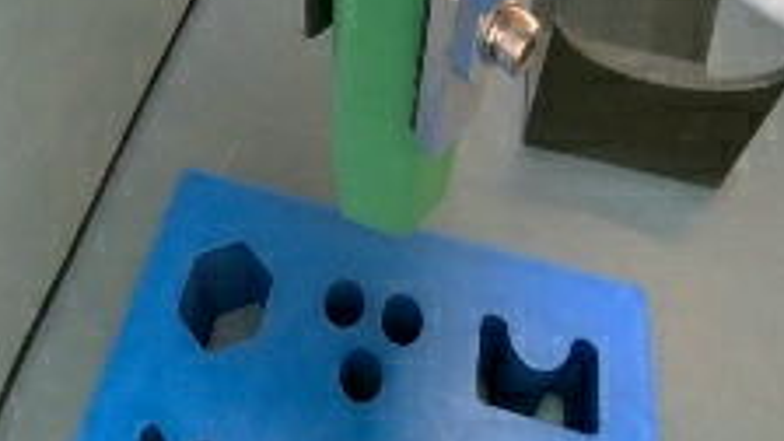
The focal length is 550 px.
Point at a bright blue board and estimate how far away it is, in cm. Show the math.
Location: (418, 432)
Endpoints: (96, 395), (652, 395)
Size in the image = 652 − 96 = 556 px
Physical size ≈ 23.3 cm
Depth = focal length × physical size ÷ size in the image = 550 × 23.3 ÷ 556 = 23.0 cm
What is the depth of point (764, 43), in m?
0.389
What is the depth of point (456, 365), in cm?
23.3
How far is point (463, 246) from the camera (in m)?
0.260
